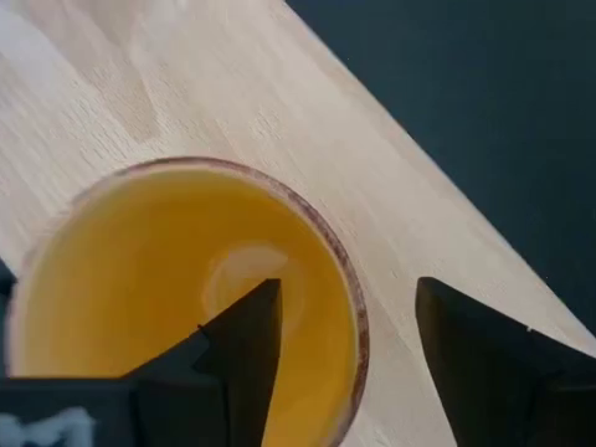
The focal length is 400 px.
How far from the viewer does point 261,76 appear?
201 millimetres

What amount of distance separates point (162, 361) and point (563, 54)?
0.25m

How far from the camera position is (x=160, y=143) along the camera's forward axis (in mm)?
203

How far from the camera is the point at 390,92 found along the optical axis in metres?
0.21

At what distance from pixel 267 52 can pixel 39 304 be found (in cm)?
15.5

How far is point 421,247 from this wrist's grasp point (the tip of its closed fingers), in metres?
0.09

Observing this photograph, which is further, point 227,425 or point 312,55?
point 312,55

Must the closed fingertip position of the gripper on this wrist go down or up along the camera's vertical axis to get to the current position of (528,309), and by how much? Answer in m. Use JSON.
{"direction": "down", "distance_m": 0.023}

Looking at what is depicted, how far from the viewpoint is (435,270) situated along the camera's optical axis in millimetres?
189

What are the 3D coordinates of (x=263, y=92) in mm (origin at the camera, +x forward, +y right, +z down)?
(200, -17, -66)

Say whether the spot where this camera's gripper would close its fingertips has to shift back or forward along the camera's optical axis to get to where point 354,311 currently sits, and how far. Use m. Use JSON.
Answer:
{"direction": "back", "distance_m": 0.020}

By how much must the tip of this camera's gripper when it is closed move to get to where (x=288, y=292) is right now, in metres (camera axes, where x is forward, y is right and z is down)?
(0.071, -0.018, 0.012)

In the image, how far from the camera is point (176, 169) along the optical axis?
0.10m

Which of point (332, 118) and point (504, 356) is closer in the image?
point (504, 356)

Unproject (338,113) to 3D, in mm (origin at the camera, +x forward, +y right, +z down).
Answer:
(196, 20, -54)

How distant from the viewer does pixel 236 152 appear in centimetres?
20.0

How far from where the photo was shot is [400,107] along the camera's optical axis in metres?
0.21

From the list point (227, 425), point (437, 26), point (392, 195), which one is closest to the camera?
point (227, 425)

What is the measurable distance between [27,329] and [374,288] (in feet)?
0.45

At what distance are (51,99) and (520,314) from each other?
0.26 m

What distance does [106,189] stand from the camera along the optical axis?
10.1cm

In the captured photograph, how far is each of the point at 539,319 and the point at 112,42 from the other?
25.6 cm

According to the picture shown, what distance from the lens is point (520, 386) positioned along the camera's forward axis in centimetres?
6.0

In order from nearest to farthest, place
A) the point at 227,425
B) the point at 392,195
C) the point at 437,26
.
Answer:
the point at 227,425
the point at 392,195
the point at 437,26

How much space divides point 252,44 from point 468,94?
116mm

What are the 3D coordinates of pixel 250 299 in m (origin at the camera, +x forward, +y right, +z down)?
(0.087, -0.010, 0.017)

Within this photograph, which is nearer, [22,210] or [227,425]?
[227,425]
